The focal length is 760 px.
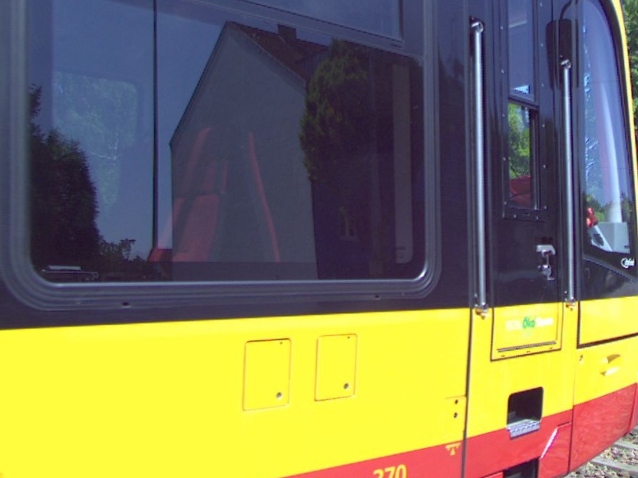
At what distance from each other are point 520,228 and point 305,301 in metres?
1.22

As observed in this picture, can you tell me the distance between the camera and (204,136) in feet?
7.60

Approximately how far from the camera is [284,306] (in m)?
2.31

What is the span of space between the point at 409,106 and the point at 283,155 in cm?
90

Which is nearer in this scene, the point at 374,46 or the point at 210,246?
the point at 210,246

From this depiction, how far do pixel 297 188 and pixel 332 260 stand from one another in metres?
0.88

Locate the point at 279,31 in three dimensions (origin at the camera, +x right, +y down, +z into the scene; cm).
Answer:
(-13, -65, 250)

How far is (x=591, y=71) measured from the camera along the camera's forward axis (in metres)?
4.06

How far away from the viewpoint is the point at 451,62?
3.03 meters

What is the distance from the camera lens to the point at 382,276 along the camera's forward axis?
106 inches

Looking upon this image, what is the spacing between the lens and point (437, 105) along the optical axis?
115 inches

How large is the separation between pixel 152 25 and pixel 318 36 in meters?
0.58

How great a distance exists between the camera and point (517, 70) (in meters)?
3.36

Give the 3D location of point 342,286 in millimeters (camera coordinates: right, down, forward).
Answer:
(81, 154, 2560)

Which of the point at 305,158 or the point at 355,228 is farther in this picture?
the point at 305,158

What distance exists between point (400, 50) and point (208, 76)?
242 centimetres

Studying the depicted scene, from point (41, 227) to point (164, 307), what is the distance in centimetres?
167

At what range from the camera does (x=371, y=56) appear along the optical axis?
276 cm

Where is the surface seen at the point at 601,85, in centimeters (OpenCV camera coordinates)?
(157, -82, 415)

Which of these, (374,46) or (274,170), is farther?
(274,170)

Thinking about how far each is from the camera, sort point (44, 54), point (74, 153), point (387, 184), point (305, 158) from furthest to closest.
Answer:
point (44, 54)
point (305, 158)
point (387, 184)
point (74, 153)

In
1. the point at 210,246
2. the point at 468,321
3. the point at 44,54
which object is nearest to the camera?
the point at 210,246

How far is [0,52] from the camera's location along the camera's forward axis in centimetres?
436
